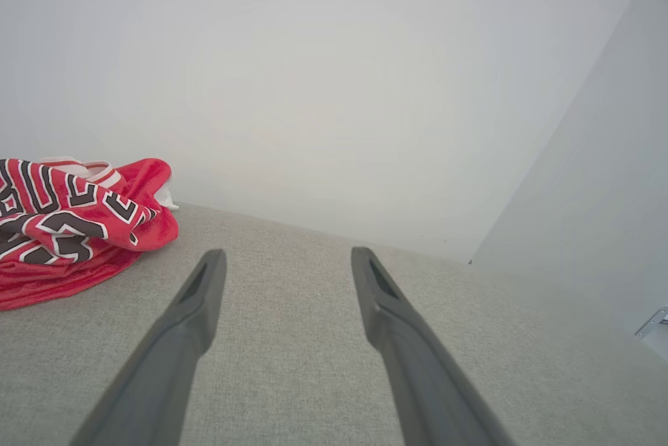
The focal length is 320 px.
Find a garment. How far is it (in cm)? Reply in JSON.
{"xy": [23, 230], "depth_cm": 22.2}
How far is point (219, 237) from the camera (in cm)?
37.3
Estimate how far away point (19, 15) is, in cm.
46.2
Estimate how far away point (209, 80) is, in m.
0.53
